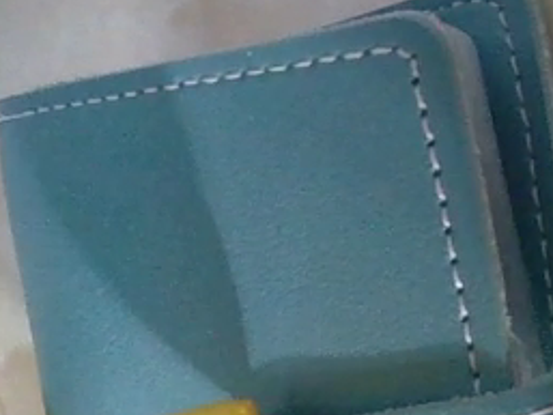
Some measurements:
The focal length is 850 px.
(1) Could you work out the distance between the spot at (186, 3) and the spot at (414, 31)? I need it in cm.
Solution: Just about 6.6 centimeters.
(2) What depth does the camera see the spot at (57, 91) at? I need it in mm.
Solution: The camera is 107 millimeters from the spot at (57, 91).
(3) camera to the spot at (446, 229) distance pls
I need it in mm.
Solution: It's 80 millimeters away.
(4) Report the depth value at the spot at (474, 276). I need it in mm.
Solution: The depth is 80 millimeters.
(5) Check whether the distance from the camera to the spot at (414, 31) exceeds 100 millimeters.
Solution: no
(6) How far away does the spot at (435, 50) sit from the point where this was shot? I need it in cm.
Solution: Approximately 7.8 centimeters.
